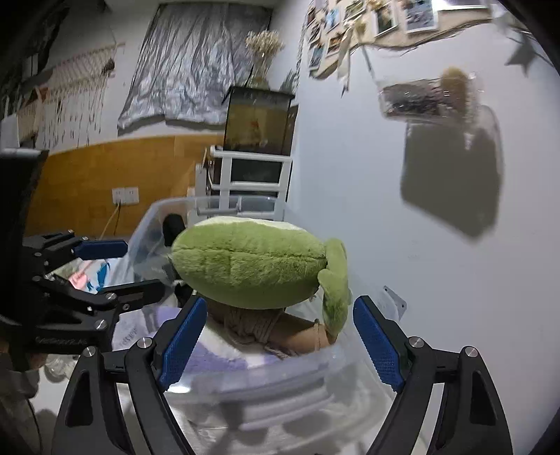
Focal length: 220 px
the spot at pixel <225, 209> range from camera: 42.6 cm
the spot at pixel <303, 236> camera distance: 23.2 cm
less depth (the spot at pixel <443, 217> vs the spot at pixel <359, 140>): the spot at pixel <443, 217>
the spot at pixel <279, 286> z distance from camera: 20.9 cm
the spot at pixel <291, 238> distance from viewpoint: 22.3 cm
depth reading for the spot at pixel <388, 88>: 19.0 cm
